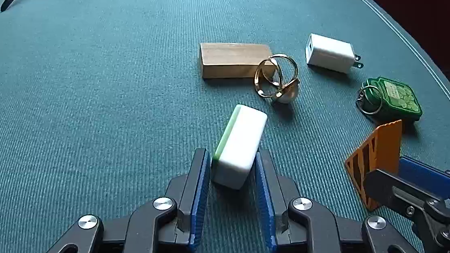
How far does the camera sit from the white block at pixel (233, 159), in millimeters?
115 mm.

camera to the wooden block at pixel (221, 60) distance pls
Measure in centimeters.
18.6 cm.

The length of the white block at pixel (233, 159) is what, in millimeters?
44 mm.

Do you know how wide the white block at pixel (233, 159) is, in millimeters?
18 mm.

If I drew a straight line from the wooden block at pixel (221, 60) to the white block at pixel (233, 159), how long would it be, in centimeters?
9.0 cm.

